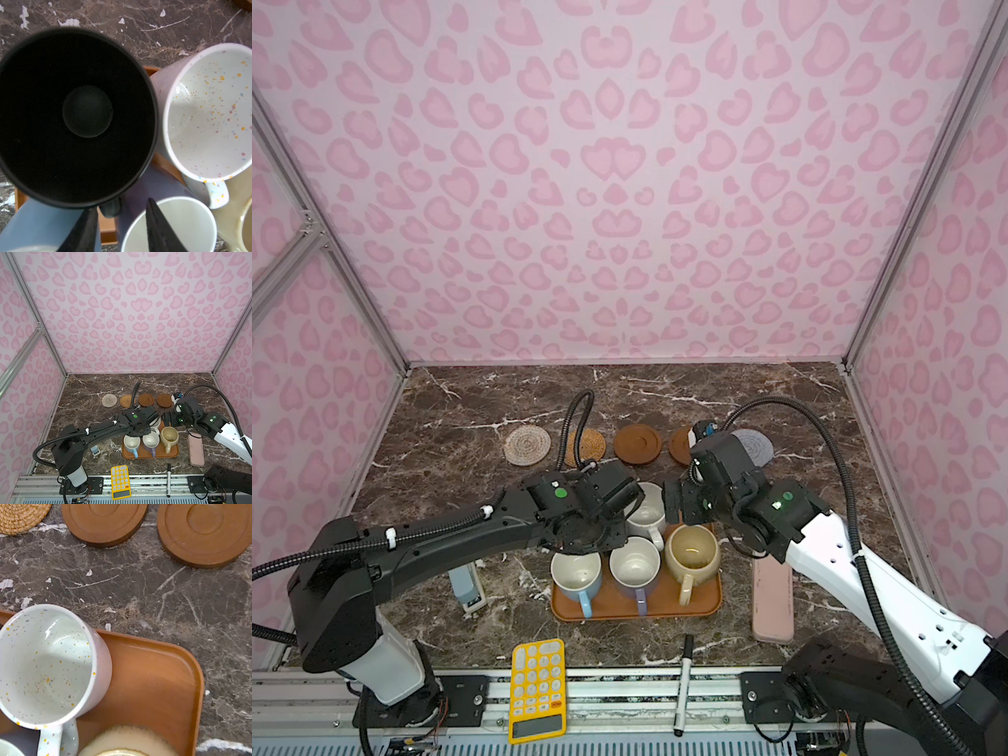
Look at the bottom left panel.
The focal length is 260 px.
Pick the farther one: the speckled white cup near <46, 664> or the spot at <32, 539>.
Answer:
spot at <32, 539>
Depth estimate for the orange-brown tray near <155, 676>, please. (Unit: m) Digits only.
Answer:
0.280
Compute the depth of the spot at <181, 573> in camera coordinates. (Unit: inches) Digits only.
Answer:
11.8
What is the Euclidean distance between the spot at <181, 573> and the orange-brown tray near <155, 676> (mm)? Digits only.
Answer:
112
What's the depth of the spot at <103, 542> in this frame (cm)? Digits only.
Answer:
30.6
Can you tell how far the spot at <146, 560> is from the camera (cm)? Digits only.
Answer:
30.8
